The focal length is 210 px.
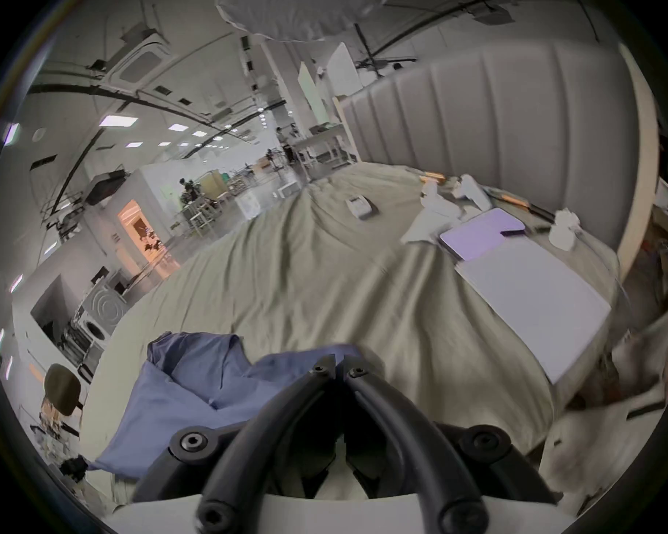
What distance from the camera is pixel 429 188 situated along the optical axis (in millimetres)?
416

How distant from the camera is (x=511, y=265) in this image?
22.6 cm

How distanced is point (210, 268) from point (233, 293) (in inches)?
11.84

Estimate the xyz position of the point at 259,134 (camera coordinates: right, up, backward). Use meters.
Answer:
(-2.712, 4.783, -6.201)

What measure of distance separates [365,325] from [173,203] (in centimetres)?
805.6

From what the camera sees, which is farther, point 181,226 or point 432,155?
point 181,226

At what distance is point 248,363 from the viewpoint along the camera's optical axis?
28.8 cm

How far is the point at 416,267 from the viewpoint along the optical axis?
0.308 m

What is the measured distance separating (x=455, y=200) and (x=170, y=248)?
7183 millimetres

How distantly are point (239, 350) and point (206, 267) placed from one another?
21.23 inches

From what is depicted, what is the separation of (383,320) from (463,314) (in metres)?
0.104

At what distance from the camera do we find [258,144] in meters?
6.357

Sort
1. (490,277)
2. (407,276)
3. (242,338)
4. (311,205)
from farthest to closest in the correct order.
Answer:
(311,205), (242,338), (407,276), (490,277)

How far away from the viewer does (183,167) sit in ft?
18.254

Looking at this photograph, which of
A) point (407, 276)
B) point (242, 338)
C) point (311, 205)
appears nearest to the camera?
point (407, 276)

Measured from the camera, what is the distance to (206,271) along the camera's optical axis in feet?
2.195

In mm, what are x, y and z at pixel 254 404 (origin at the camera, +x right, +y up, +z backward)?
(-109, -185, -226)

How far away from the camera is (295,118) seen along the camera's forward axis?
195.11 inches

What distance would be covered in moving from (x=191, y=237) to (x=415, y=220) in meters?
5.859

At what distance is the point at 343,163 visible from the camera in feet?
11.665

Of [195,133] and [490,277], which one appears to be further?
[195,133]

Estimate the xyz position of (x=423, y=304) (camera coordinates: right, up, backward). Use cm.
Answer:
(11.7, -5.0, -25.2)

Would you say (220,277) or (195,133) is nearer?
(220,277)
